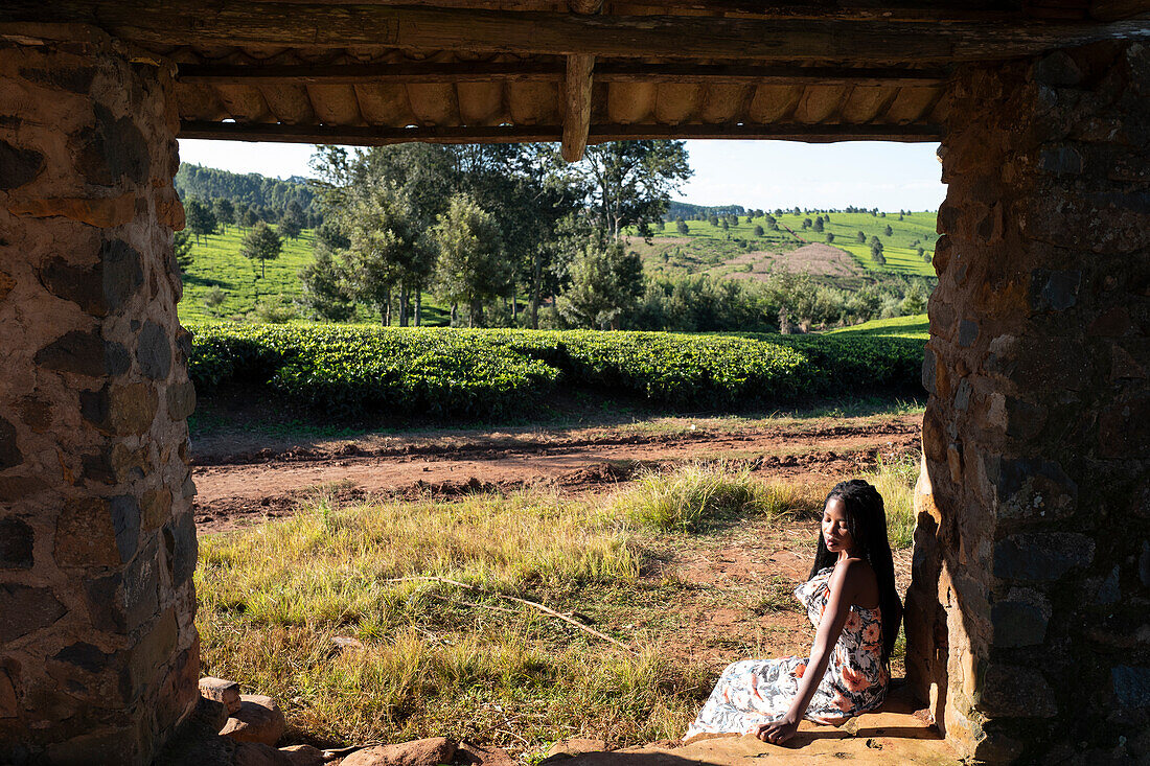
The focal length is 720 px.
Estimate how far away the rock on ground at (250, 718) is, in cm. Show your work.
Edges: (219, 731), (284, 731)
Physical size ≈ 28.8 cm
Apparent size = 284 − 219 = 65 px
Depth = focal length × physical size ÷ apparent size = 720 × 28.8 ÷ 65 = 319.0 cm
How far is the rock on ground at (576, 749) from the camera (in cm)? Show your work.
Edges: (546, 753), (607, 743)
Physical size ≈ 27.7 cm
Apparent size = √((607 − 546)² + (753 − 743)²) = 62 px
Depth = focal length × physical size ÷ apparent size = 720 × 27.7 ÷ 62 = 321.7 cm
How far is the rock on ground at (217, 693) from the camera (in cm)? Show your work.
Edges: (200, 678), (241, 708)
Physical size ≈ 23.0 cm
Apparent size = √((241 − 200)² + (708 − 678)²) = 51 px
Depth = focal length × physical size ÷ apparent size = 720 × 23.0 ÷ 51 = 324.7 cm
